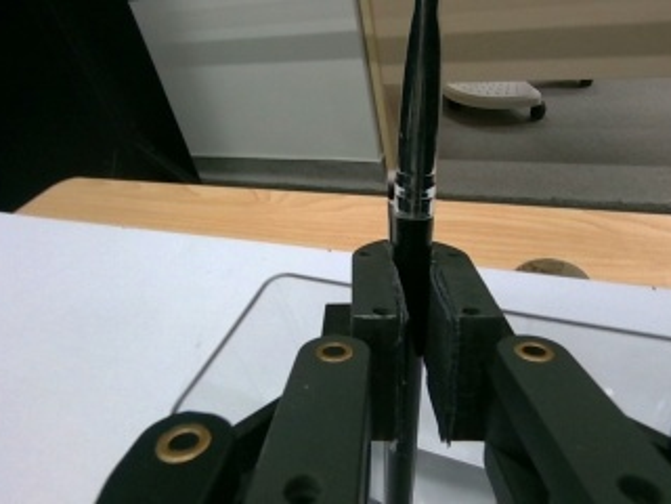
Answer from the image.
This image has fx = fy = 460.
Prompt: the surface at (286, 423) further than 7.8 centimetres from cam
Response: No.

Prompt: Checking: how far is the surface at (45, 34) from my camera right now (centimetres)?
Response: 116.8

Prompt: Depth estimate for the surface at (170, 120), please. [centimetres]
Response: 145.0

Prompt: Measure how far the surface at (244, 276) and the surface at (170, 120) are from each other. [centimetres]
Response: 128.6

Prompt: how far the surface at (286, 423) from the surface at (45, 34)
[centimetres]
Response: 143.2

Prompt: What distance is the surface at (529, 322) from the camera at (centimetres)?
Response: 24.2

Prompt: Tell me the distance between the surface at (529, 322) and the surface at (349, 99). [centimetres]
Response: 124.6

Prompt: which one closer to camera, the surface at (518, 26) or the surface at (349, 99)?
Response: surface at (518, 26)

